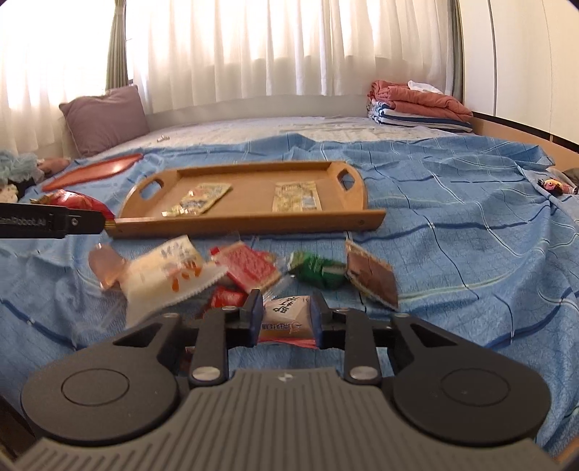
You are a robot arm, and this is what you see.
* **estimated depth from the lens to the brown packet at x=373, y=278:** 20.9 cm
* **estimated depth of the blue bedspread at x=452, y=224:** 29.6 cm
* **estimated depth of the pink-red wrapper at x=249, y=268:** 22.7 cm
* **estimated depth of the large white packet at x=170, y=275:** 19.1 cm
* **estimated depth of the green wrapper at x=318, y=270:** 22.6 cm
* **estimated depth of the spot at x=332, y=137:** 92.1 cm
